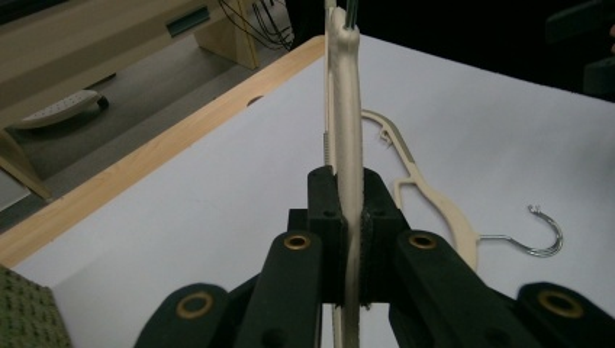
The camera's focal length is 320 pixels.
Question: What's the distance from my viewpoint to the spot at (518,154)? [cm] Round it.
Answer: Measured from the camera, the spot at (518,154) is 37 cm away.

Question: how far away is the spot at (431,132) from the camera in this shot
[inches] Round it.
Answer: The estimated depth of the spot at (431,132) from the camera is 16 in.

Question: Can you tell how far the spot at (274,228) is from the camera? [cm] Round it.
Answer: The spot at (274,228) appears at a camera distance of 35 cm.

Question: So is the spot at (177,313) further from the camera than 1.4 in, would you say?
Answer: Yes

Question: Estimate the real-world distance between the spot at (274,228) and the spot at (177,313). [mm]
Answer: distance from the spot at (274,228) to the spot at (177,313) is roughly 296 mm

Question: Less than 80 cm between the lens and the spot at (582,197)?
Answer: Yes

